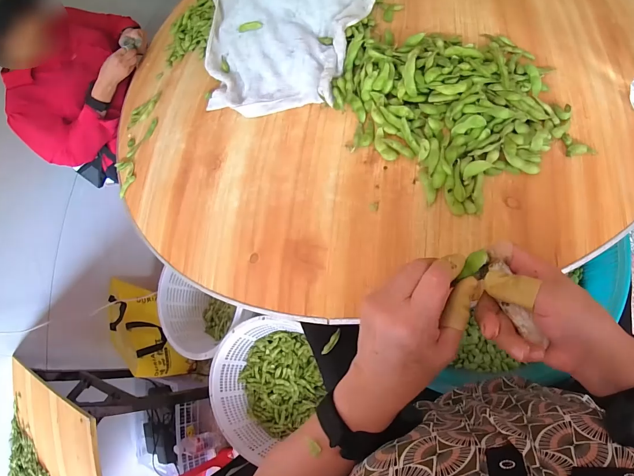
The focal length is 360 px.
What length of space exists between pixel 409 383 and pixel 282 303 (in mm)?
187

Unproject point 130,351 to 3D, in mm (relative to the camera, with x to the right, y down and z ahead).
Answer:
(-648, 355, 1039)

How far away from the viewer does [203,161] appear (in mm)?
515

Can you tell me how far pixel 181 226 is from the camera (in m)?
0.498

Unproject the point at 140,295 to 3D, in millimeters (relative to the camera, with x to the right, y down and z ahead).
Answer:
(-672, 197, 1207)

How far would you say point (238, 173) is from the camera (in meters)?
0.476

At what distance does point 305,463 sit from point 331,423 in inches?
1.94

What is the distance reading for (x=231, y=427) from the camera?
92.1cm

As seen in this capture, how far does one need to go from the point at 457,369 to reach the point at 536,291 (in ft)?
1.006

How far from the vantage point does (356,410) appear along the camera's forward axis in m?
0.264

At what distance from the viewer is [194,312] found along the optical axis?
1.275 metres

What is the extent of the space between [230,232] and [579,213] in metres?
0.411

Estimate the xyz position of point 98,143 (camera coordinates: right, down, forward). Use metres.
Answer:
(-0.618, -0.263, 0.828)

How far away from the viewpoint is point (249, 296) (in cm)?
41.7

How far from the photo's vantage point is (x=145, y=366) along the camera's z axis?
1044 mm

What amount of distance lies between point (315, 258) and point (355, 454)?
0.210 metres

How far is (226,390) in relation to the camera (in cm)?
98.2
